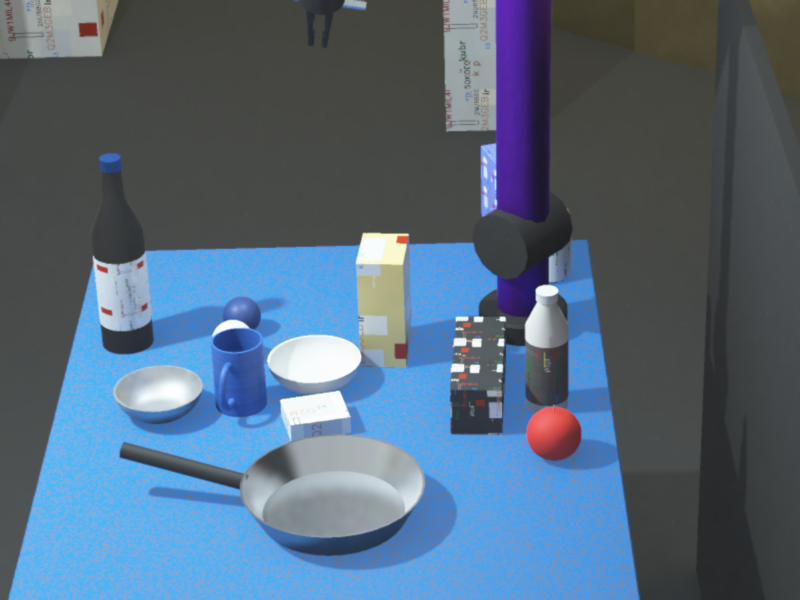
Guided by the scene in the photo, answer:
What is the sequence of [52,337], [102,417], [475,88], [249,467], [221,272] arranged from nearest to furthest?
1. [249,467]
2. [102,417]
3. [221,272]
4. [52,337]
5. [475,88]

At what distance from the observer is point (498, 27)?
3.18 metres

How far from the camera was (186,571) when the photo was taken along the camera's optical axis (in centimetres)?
290.8

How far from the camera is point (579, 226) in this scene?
512.3 centimetres

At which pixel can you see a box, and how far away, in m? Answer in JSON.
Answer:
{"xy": [384, 300], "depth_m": 3.279}

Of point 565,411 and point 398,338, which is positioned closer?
point 565,411

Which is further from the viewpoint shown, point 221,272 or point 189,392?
point 221,272

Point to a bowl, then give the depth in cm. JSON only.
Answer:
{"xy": [158, 393], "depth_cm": 327.3}

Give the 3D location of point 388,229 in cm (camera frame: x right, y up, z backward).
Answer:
(-2.6, 15.7, -513.8)

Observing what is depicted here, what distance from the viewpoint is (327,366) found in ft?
10.93

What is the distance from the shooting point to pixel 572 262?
3.60 meters

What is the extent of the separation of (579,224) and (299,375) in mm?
1918

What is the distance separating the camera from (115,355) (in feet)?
11.11

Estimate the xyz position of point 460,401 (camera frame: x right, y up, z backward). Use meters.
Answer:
(0.082, -0.138, -3.143)

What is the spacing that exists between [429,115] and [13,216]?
42.10 inches

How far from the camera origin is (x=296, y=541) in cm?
291.0

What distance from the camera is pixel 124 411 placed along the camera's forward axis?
10.488 feet

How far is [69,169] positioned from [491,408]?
2525 millimetres

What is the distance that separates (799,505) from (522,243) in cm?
66.3
